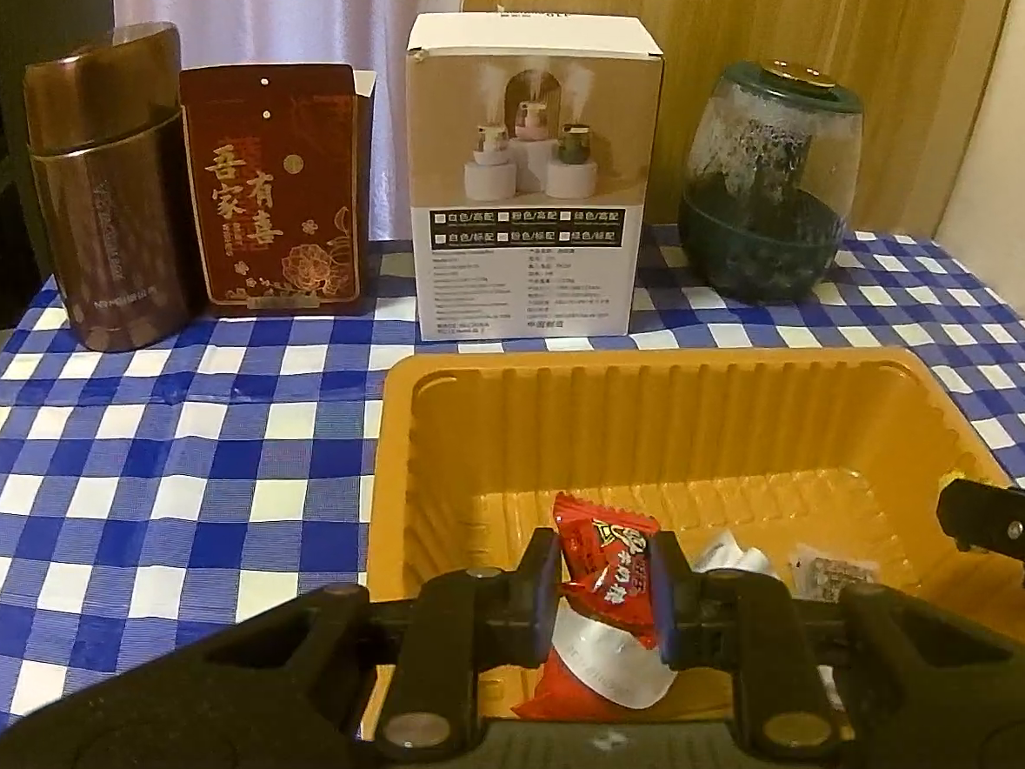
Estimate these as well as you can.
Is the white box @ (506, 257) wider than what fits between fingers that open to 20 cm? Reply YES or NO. NO
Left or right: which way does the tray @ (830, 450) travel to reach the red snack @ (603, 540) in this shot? left
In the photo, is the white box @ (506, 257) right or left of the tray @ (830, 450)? left
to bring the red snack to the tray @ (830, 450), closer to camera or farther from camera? farther
